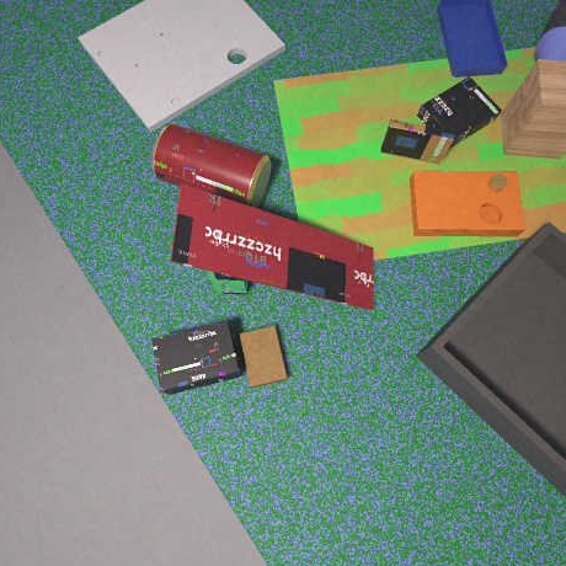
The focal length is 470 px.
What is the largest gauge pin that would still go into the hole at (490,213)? 2.7 cm
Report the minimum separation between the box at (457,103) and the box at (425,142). 1.4 cm
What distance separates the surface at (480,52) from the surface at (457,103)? 11.1 cm
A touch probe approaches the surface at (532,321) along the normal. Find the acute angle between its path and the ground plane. 90 degrees
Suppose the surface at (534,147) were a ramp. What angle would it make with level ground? 90 degrees
